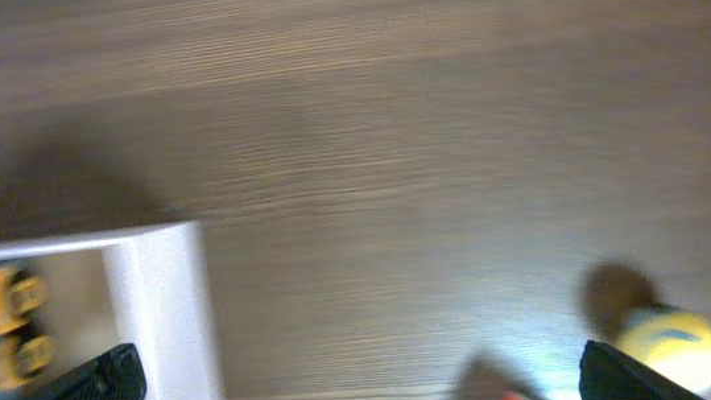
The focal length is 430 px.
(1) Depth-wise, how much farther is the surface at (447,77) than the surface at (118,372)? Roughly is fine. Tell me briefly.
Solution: Roughly 9 in.
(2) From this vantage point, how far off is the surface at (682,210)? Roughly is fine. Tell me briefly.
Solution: 13 in or so.
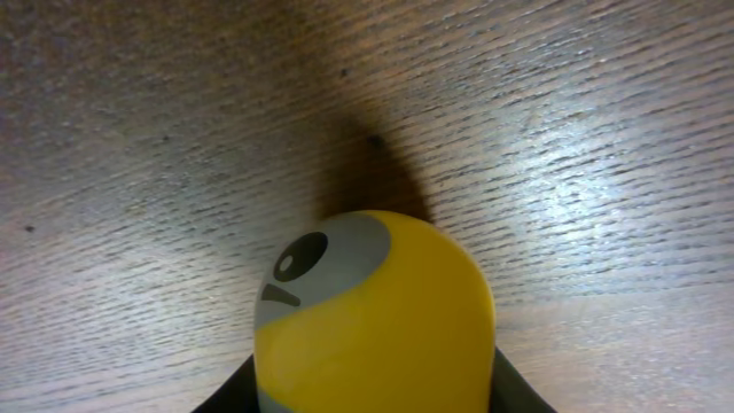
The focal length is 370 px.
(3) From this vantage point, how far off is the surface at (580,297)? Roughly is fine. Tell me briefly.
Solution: 5 in or so.
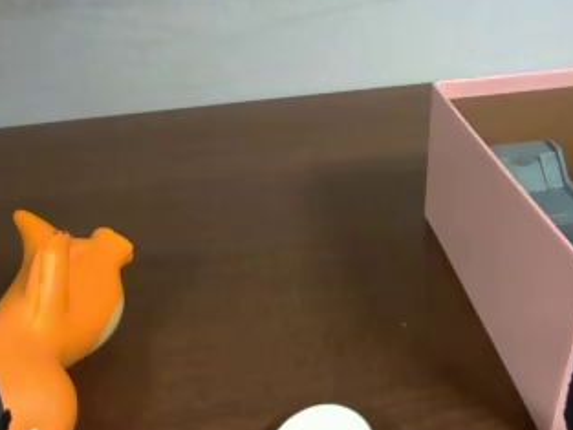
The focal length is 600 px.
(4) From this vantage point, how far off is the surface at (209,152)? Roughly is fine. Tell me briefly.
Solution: 21 in or so.
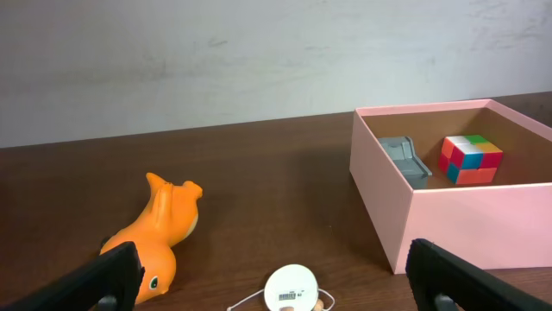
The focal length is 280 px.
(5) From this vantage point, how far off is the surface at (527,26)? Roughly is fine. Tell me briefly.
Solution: 23 in or so.
